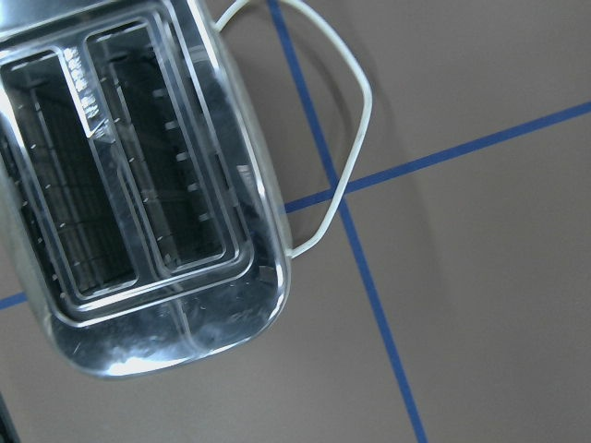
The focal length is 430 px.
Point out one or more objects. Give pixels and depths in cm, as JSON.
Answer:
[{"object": "toaster", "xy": [138, 184], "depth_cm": 24.6}]

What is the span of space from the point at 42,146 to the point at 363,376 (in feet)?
1.140

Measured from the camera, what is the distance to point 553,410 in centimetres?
43.4

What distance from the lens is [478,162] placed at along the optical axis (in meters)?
0.417

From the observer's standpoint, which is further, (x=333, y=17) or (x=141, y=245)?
(x=333, y=17)

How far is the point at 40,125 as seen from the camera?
0.874 feet

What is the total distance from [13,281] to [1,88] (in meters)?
0.263

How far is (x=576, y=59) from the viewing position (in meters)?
0.407

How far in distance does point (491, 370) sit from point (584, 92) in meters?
0.286

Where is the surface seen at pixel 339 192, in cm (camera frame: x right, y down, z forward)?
(4.2, -2.9, 40.8)

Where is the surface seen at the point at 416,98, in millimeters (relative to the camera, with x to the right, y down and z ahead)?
(117, -121, 413)

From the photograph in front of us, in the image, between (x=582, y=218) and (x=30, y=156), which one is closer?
(x=30, y=156)

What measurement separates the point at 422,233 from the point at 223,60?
267 millimetres

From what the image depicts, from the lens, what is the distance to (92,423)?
44.4 cm

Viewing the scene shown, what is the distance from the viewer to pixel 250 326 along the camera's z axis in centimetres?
24.5

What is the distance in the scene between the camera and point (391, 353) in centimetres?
43.2

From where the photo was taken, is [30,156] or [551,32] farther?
[551,32]

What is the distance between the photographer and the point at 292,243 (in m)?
0.426
